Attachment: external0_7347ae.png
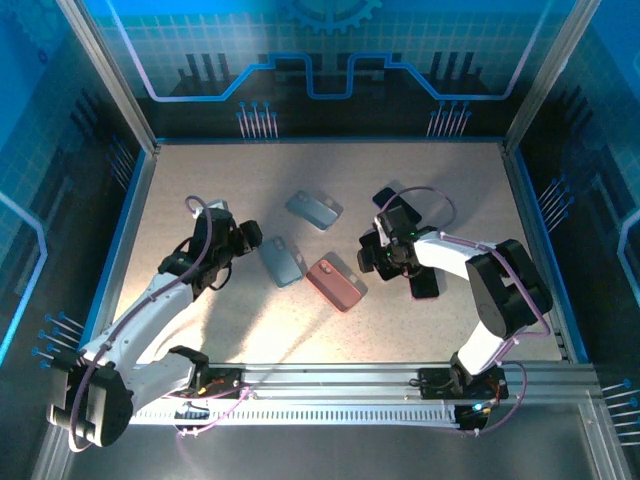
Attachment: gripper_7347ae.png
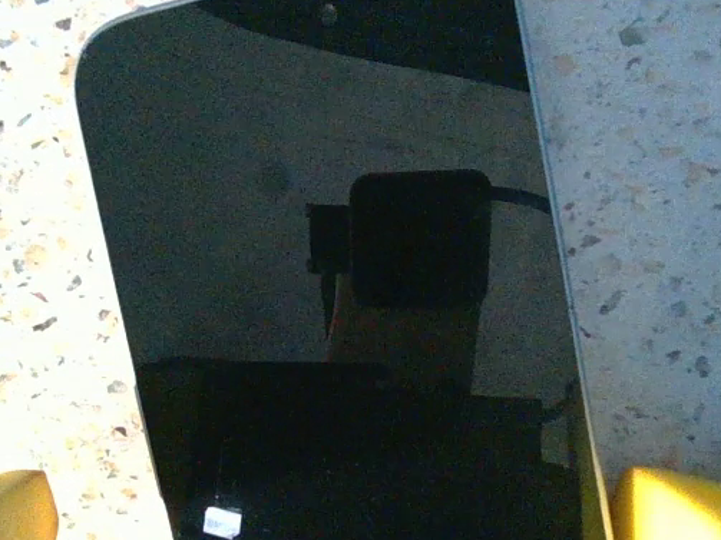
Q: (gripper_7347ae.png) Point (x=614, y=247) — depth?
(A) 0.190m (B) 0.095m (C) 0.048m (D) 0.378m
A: B
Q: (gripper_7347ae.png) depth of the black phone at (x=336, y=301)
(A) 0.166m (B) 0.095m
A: B
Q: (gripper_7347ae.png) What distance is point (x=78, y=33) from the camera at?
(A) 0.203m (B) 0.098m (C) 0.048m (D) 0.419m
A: B
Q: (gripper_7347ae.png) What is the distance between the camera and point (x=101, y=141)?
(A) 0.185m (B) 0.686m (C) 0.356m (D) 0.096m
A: D
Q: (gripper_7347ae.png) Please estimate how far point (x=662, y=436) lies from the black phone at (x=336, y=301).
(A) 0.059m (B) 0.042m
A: A
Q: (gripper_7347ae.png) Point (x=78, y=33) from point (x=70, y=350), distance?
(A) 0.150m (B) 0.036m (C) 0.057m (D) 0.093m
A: C
